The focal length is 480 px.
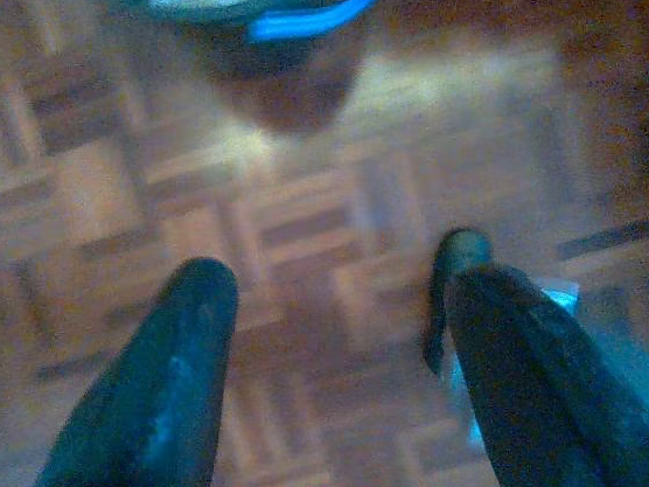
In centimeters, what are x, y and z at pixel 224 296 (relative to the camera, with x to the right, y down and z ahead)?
(-1.9, 1.0, 8.9)

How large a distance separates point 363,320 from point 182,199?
0.300m

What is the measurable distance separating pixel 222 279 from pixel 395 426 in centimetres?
63.8

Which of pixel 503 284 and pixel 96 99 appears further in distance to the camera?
pixel 96 99

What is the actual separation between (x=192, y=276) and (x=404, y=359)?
1.982ft

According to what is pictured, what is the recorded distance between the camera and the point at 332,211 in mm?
642

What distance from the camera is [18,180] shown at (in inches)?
25.85

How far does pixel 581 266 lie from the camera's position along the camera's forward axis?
635 millimetres

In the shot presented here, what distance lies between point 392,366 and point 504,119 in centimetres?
35.8

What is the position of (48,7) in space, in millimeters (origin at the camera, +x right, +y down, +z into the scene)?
(-364, -311, 618)

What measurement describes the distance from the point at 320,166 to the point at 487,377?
1.860 feet

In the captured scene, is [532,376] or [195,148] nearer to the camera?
[532,376]

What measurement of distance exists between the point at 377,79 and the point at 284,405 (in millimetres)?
466

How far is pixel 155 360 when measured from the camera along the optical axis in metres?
0.063

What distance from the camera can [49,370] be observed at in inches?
27.26

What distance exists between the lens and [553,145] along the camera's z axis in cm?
61.7

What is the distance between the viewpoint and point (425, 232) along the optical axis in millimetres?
638

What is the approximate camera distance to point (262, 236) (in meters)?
0.652

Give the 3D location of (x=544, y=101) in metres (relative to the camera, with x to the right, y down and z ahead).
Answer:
(0.278, -0.180, 0.610)

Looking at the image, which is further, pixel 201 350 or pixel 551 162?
pixel 551 162

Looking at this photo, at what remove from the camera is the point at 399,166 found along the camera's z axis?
0.630 metres
